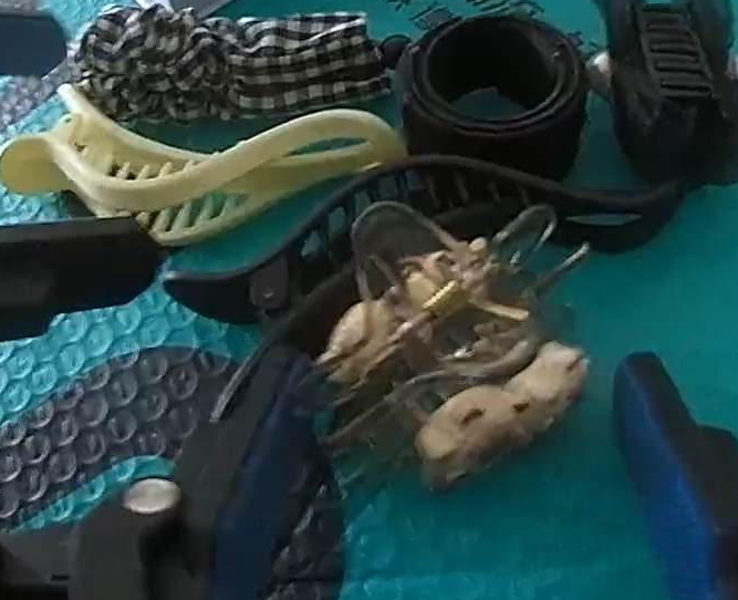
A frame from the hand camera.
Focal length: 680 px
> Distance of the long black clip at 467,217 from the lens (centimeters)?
13.0 cm
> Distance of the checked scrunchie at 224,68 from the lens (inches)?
6.2 in
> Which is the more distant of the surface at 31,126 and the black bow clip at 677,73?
The surface at 31,126
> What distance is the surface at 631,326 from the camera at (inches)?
5.1 in
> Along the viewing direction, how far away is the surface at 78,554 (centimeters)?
7.2 cm
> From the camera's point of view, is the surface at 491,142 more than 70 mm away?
Yes
